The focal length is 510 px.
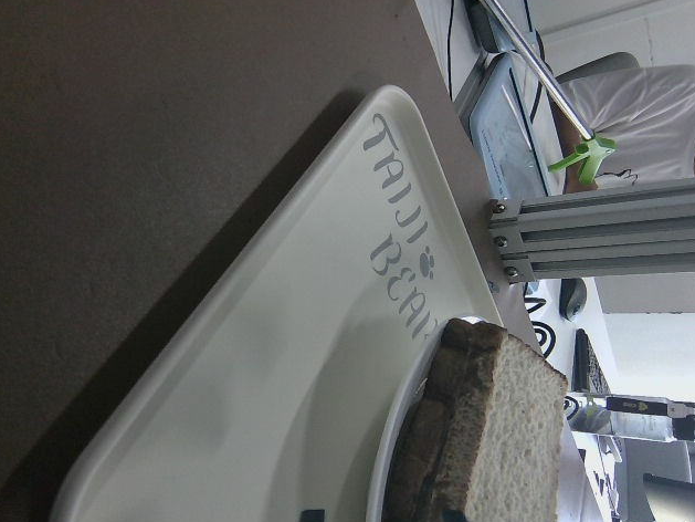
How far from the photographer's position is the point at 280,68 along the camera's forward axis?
0.218 m

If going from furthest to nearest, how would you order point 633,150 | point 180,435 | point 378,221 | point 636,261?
point 633,150
point 636,261
point 378,221
point 180,435

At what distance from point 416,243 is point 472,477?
136mm

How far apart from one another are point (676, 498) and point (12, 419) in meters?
1.092

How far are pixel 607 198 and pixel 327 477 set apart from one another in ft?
0.910

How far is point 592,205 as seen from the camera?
0.369 metres

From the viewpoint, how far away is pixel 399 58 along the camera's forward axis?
1.008 feet

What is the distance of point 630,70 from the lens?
1.221 m

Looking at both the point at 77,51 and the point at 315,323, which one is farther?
the point at 315,323

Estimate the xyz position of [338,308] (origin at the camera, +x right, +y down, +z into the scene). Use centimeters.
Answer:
(-0.4, 2.2, 24.2)

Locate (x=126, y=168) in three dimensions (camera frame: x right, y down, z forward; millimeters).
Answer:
(-67, -28, 156)

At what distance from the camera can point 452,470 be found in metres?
0.226

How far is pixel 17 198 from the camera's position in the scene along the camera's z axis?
13.0 centimetres

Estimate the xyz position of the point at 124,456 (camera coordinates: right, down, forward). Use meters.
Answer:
(-0.065, 0.056, 0.148)

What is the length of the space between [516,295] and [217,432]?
33.7 centimetres

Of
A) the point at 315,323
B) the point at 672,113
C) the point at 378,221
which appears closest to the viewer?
the point at 315,323

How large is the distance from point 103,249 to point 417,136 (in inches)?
7.90

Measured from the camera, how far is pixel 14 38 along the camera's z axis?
132 millimetres

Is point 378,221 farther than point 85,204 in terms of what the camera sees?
Yes

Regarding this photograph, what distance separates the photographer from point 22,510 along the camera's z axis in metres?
0.127

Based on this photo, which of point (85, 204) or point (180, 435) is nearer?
point (85, 204)

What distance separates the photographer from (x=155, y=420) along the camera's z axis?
0.520ft

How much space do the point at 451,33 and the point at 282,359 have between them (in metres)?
0.565
